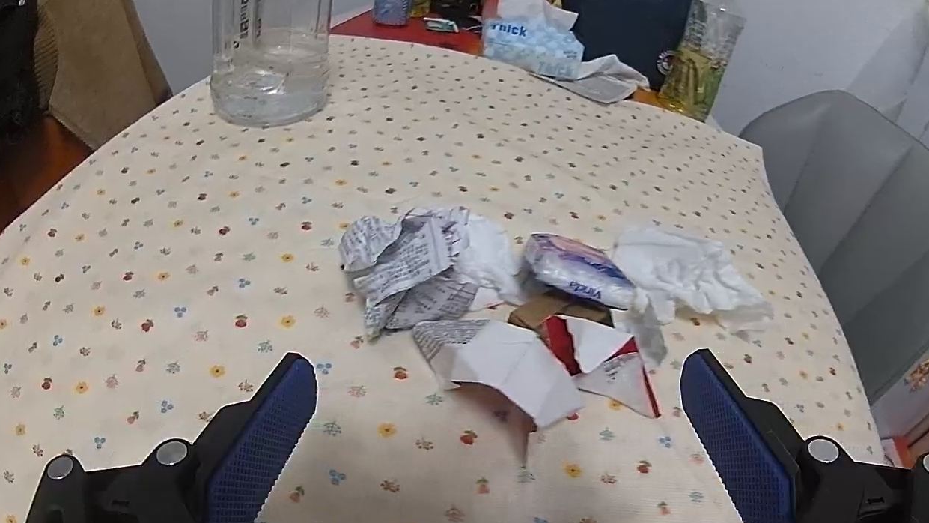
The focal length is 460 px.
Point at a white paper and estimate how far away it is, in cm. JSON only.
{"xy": [506, 357], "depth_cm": 18.8}
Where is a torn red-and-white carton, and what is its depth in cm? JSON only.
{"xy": [602, 357], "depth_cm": 21.6}
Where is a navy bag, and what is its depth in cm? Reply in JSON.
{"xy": [631, 13], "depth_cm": 65.5}
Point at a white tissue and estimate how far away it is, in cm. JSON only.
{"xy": [673, 266], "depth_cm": 29.3}
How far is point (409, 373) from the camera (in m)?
0.216
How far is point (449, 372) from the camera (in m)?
0.190
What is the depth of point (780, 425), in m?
0.072
